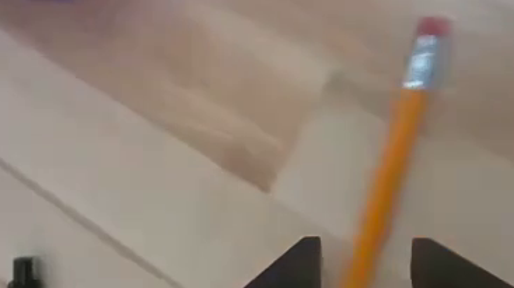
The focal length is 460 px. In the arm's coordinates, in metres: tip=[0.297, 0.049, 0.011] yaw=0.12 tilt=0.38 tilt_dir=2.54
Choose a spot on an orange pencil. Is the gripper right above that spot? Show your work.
Orange pencil: at (420, 77)
Spot straight below the gripper: (385, 228)
Error right in the image ~ 0.009 m
Error up in the image ~ 0.044 m
Image right, in the arm's axes = (cos(yaw), sin(yaw)) = (cos(0.12), sin(0.12)) = (0.993, 0.120)
Image up, in the arm's axes = (-sin(yaw), cos(yaw)) = (-0.120, 0.993)
Move = error right * image right + error up * image up = 0.009 * (0.993, 0.120) + 0.044 * (-0.120, 0.993) = (0.004, 0.045) m
New position = tip + move = (0.297, 0.049) + (0.004, 0.045) = (0.301, 0.094) m
Distance to move = sqrt(0.004**2 + 0.045**2) = 0.045 m
Lined up (within 0.02 m)? 0.045 >= 0.02, so no
